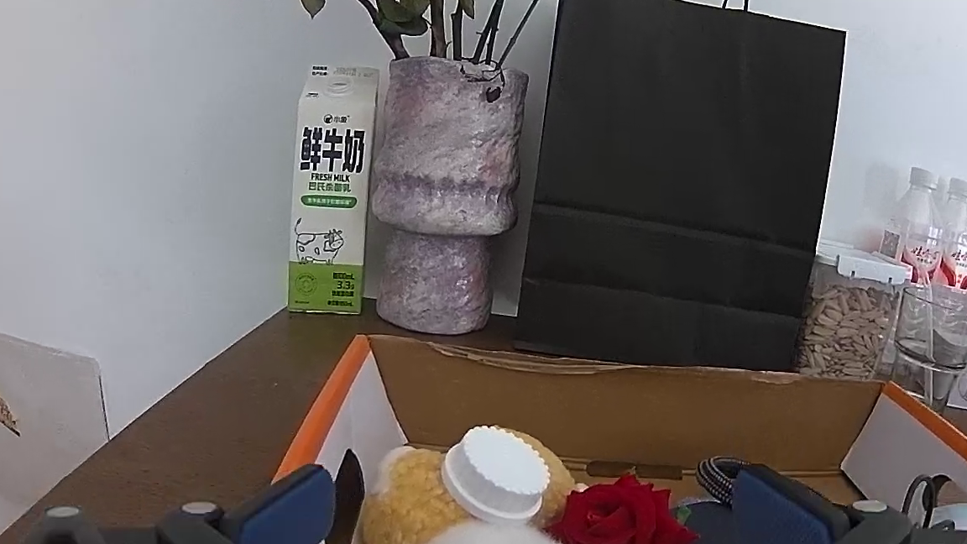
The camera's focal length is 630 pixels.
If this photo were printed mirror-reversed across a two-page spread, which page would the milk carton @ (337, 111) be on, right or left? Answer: right
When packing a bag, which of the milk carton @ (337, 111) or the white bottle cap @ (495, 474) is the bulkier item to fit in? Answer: the milk carton
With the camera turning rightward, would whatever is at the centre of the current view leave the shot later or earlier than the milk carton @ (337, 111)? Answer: later
